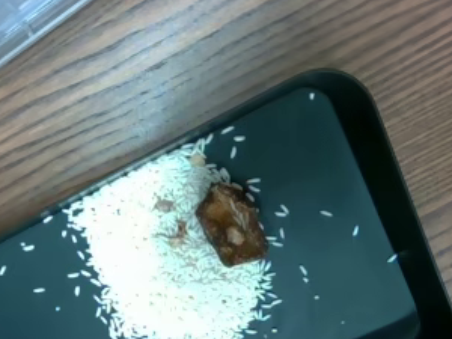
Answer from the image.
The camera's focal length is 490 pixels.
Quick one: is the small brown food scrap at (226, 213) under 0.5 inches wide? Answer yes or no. no
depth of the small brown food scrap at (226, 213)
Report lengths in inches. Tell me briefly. Somewhere near 9.8 inches.
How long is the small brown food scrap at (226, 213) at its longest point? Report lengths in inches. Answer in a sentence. I make the small brown food scrap at (226, 213) about 1.7 inches.
